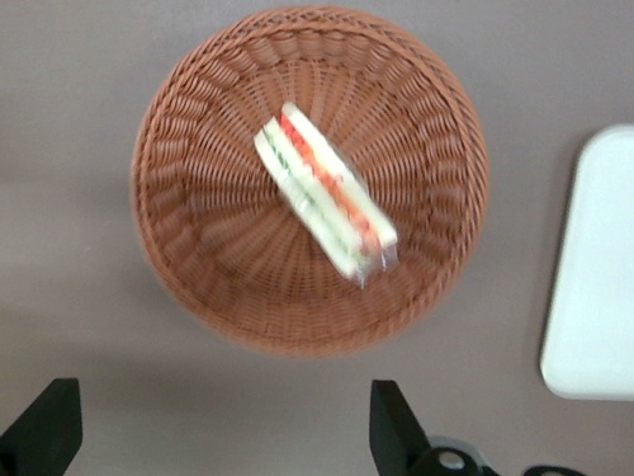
**Question:** Do you need to move left to be aligned with the basket near 227,246?
**Answer:** yes

**Question:** fingertips to the basket near 227,246, forward component along the tool axis only? Tell me briefly.
**Answer:** Around 0.305 m forward.

